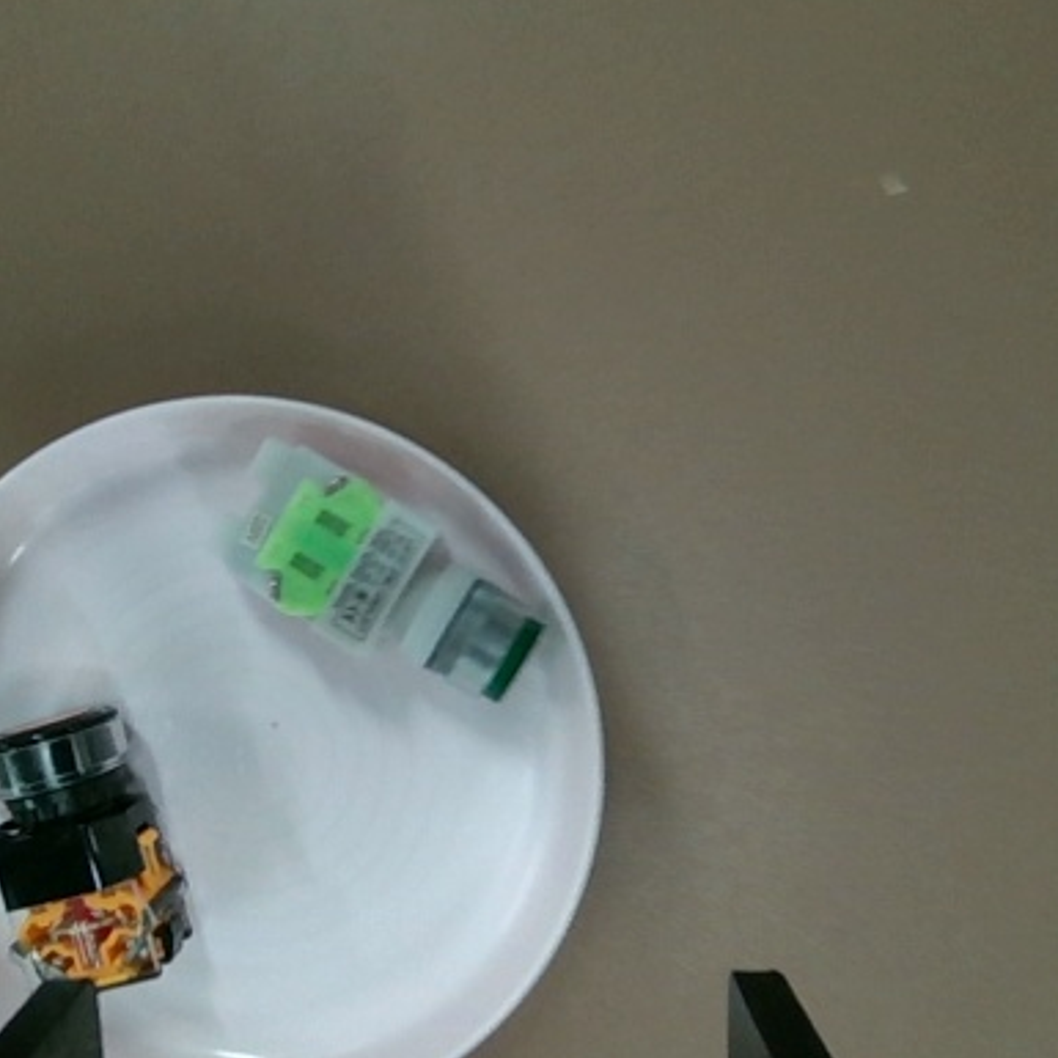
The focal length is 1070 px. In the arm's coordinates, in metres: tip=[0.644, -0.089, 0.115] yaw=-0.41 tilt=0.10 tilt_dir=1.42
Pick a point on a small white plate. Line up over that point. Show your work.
Small white plate: pixel (383, 834)
Going straight down, the gripper lands at: (451, 826)
Gap right in the picture ≈ -0.019 m
Gap up in the picture ≈ -0.003 m
Picture right, in the arm's axes = (cos(yaw), sin(yaw)) = (cos(-0.41), sin(-0.41)) = (0.917, -0.399)
Picture up, in the arm's axes = (-sin(yaw), cos(yaw)) = (0.399, 0.917)
Move = gap right × picture right + gap up × picture up = -0.019 × (0.917, -0.399) + (-0.003) × (0.399, 0.917) = (-0.019, 0.005) m
Target = tip + move = (0.644, -0.089) + (-0.019, 0.005) = (0.625, -0.084) m
Length of the move = √((-0.019)² + 0.005²) = 0.01965 m
Lined up to begin with (within 0.02 m)? 0.01965 < 0.02, so yes
